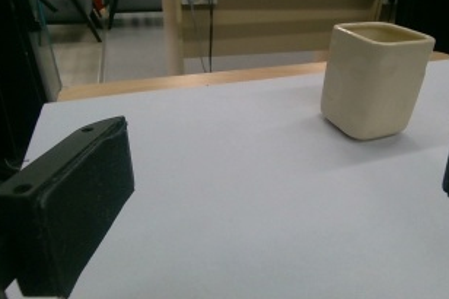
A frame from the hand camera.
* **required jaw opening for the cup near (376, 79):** 9.7 cm.
